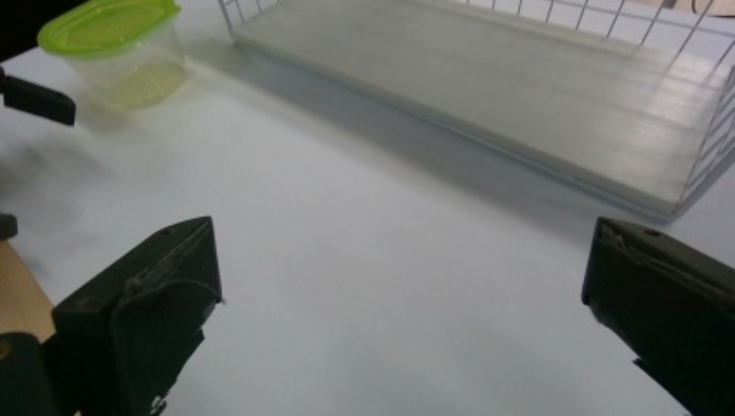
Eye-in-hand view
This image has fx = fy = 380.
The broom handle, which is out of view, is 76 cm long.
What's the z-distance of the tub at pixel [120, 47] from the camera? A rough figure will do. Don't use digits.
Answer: eleven inches
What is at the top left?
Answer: It is a clear plastic container with a green lid.
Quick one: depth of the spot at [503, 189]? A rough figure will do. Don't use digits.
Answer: nine inches
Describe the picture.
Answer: A gripper's dark jaws are open above a white tabletop, with a lidded plastic container and a wire-sided rack with a flat pale base further back.
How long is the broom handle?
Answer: The broom handle is 76 cm long.
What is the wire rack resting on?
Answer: The wire rack is resting on a white table.
